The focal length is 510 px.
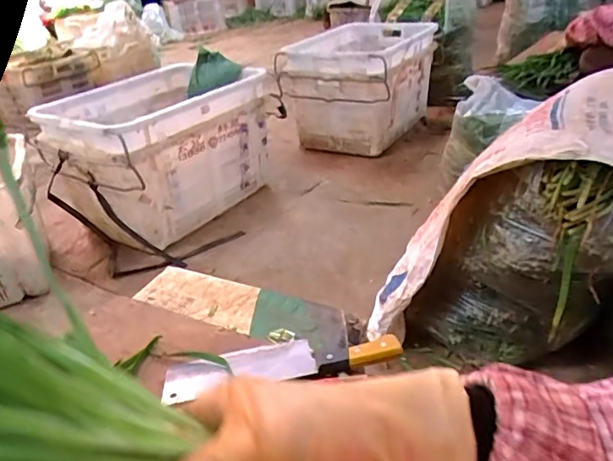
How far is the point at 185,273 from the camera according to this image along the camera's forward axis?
773mm

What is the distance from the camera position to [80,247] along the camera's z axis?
165.4 centimetres

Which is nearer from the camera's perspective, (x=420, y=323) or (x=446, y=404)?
(x=446, y=404)

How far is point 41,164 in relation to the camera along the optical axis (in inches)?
61.50

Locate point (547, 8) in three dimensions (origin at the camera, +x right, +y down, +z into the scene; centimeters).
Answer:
(116.0, -107.0, 243.6)

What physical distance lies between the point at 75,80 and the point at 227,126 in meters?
1.42

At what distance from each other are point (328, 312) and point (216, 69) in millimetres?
1279

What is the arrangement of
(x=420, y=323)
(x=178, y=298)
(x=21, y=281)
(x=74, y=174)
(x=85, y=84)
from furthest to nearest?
(x=85, y=84) > (x=74, y=174) > (x=21, y=281) > (x=420, y=323) > (x=178, y=298)

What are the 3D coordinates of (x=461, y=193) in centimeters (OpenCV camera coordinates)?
(26.1, -6.2, 85.6)

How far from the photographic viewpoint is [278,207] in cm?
172.0

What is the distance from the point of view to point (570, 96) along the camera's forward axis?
95.0 centimetres

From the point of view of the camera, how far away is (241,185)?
1.75 meters

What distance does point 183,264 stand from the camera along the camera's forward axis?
1.43 meters

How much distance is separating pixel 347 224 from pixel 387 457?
4.265ft

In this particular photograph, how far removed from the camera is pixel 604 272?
2.608ft

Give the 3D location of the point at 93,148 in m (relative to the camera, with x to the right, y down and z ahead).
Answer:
(-0.574, -0.220, 1.363)

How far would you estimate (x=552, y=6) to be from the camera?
2434mm

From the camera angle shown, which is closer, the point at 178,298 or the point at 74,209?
the point at 178,298

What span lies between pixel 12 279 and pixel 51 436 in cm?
127.9

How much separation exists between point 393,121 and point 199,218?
85.4cm

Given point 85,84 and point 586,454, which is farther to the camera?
point 85,84

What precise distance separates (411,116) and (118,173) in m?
1.28

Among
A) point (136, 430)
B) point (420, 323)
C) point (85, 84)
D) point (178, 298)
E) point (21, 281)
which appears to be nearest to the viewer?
point (136, 430)
